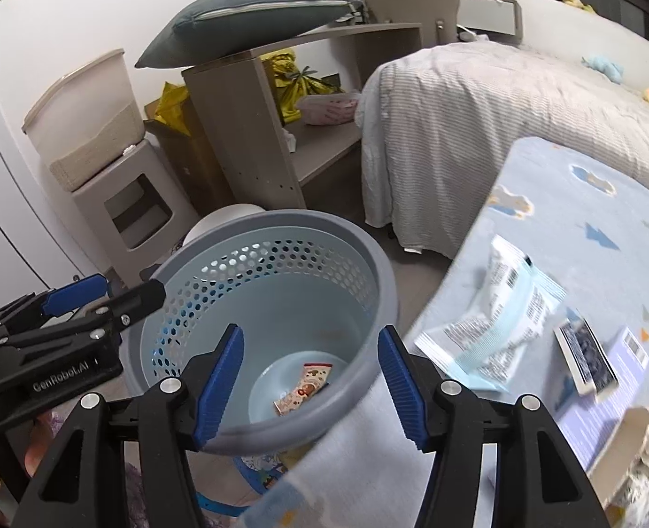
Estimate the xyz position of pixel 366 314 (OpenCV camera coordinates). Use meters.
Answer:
(0.046, 0.056, 0.314)

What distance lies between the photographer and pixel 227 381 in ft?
0.30

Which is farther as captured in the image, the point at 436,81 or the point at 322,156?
the point at 322,156

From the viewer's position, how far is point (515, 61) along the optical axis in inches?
21.94

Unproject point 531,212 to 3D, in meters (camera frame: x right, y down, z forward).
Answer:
(0.228, -0.054, 0.254)

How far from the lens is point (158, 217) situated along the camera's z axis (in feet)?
3.39

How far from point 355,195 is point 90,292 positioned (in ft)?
3.18

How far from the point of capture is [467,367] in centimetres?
15.8

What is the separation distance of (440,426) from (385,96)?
0.63 m

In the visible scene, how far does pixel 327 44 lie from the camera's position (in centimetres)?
131.2

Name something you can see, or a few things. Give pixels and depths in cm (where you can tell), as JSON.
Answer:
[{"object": "small dark card", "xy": [589, 354]}, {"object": "white-and-blue packet", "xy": [498, 319], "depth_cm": 15.2}, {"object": "purple box", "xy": [615, 389]}, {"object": "blue cloud-print tablecloth", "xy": [593, 234]}]

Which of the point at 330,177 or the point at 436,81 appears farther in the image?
the point at 330,177

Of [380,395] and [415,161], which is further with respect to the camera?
[415,161]

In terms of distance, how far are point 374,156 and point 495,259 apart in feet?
1.77

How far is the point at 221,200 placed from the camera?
92.9cm

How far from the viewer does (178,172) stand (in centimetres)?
99.3

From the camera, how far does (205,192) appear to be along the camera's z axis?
935 millimetres

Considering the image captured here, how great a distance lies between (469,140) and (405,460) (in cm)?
52.9
